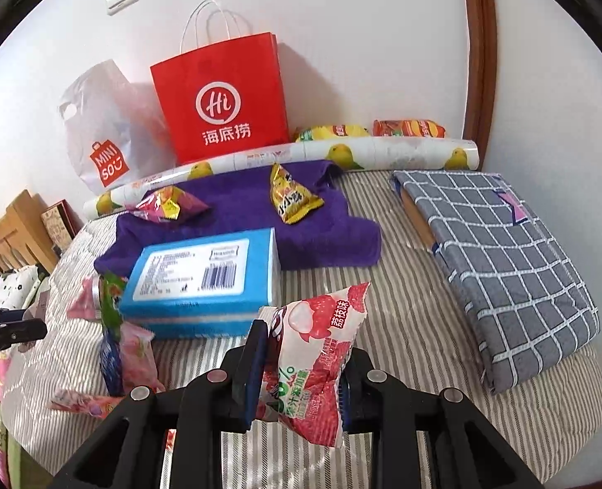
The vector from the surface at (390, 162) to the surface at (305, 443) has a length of 44cm.
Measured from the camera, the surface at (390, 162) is 43cm away.
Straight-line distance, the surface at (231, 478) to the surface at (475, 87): 79cm.
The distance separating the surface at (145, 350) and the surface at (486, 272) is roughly 34cm.
